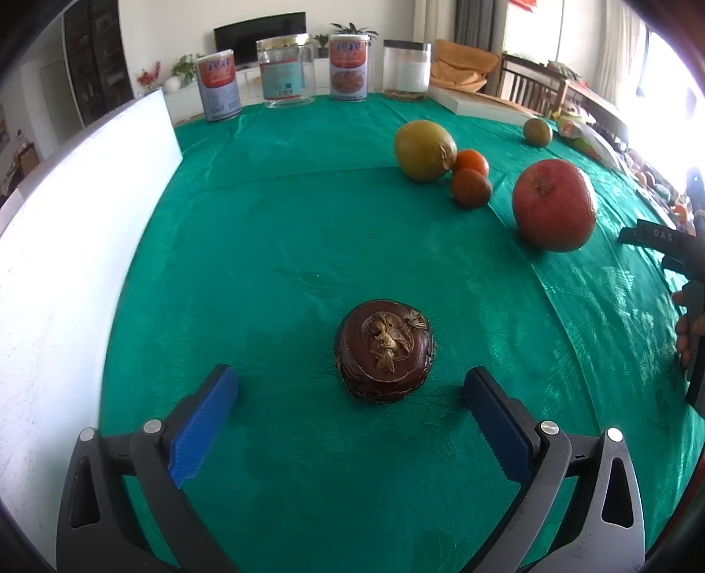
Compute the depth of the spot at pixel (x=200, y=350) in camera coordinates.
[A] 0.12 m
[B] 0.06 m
A
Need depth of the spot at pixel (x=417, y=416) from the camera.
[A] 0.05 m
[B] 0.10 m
B
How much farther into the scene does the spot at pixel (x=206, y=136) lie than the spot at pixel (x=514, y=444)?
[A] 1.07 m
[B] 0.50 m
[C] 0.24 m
C
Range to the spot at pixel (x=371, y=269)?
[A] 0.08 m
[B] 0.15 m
B
